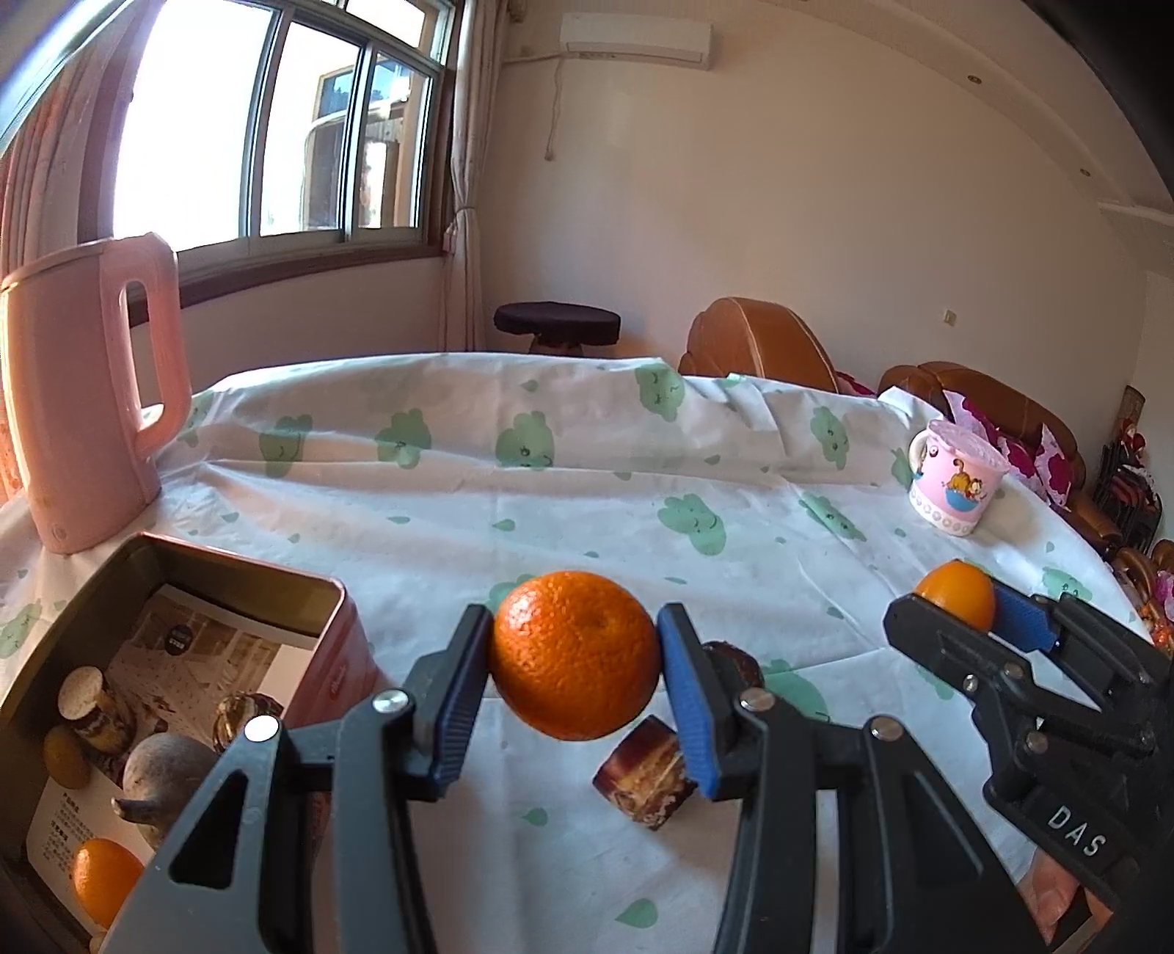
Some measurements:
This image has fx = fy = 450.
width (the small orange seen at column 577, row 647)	4.2cm
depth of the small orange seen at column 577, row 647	9.9cm
